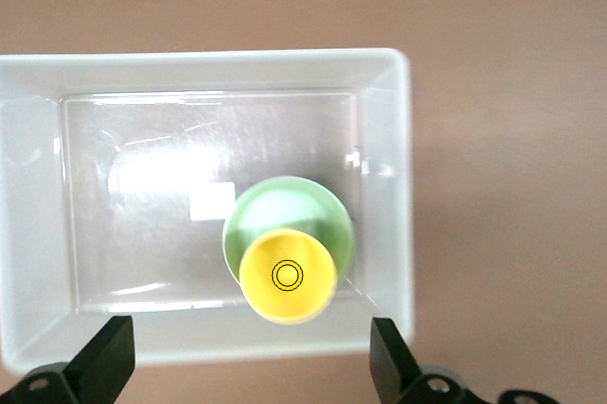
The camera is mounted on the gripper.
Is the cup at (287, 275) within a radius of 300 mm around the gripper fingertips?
Yep.
